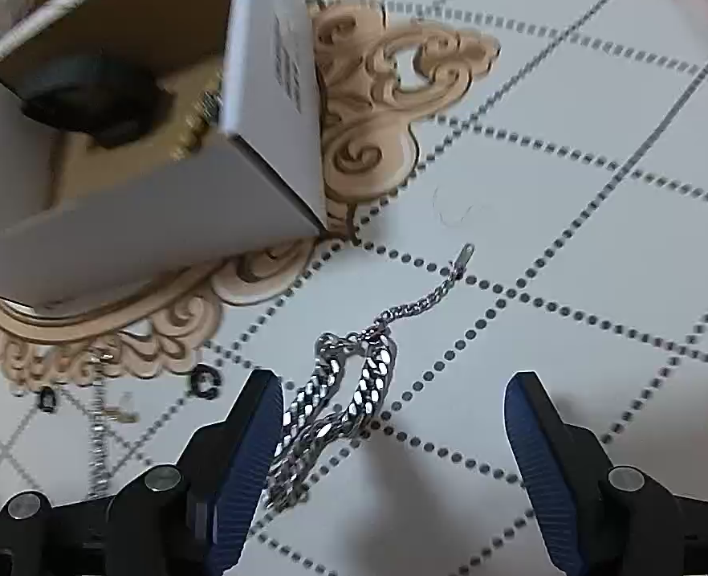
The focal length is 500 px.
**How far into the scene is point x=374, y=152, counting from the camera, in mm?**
188 mm

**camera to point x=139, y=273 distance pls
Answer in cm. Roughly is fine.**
20 cm

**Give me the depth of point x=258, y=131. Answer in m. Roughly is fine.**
0.13 m

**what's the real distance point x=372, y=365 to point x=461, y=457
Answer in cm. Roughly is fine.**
4 cm

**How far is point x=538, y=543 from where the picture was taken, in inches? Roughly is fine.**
5 in

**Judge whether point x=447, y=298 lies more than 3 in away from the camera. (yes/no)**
yes

